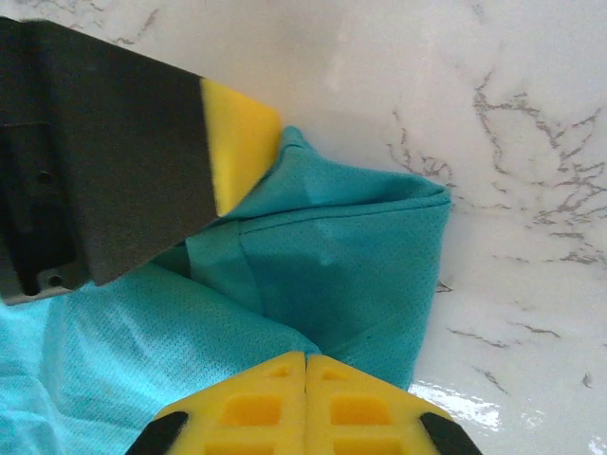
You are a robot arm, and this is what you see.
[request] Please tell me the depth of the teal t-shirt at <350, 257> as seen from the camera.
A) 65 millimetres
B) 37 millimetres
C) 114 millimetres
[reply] C) 114 millimetres
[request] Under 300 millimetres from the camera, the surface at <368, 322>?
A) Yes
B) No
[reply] A) Yes
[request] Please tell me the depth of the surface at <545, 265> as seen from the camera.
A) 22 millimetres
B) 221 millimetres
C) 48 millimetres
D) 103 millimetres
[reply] D) 103 millimetres
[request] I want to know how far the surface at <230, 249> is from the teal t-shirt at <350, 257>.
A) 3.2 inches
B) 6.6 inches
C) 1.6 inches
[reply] C) 1.6 inches
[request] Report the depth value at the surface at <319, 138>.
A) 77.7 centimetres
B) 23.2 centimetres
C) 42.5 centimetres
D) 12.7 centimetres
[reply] D) 12.7 centimetres
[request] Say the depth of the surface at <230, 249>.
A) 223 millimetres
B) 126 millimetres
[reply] B) 126 millimetres
